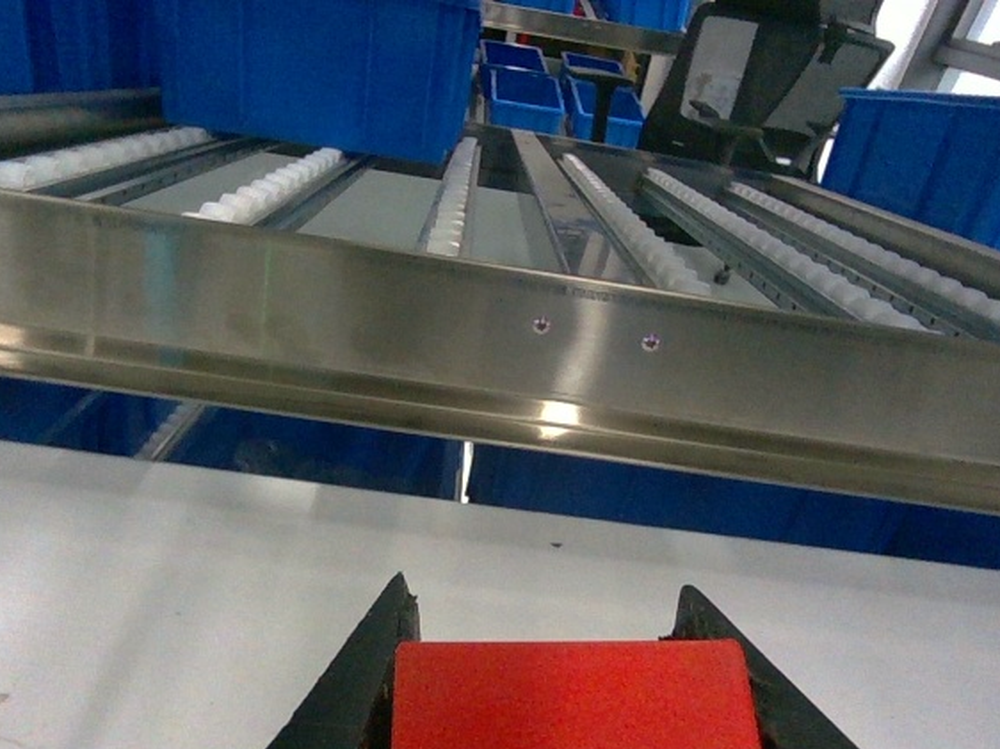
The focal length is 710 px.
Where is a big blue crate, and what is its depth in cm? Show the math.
Position in the image: (351, 75)
Opposite edges: (162, 80), (468, 80)
Apparent span = 468 - 162 = 306 px
Actual span ≈ 33.6 cm
Depth = focal length * actual span / apparent span = 710 * 33.6 / 306 = 78.0 cm
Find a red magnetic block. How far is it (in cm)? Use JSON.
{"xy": [538, 748], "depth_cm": 6.5}
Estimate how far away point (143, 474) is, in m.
0.453
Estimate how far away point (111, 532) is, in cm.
41.3
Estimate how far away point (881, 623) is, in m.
0.453
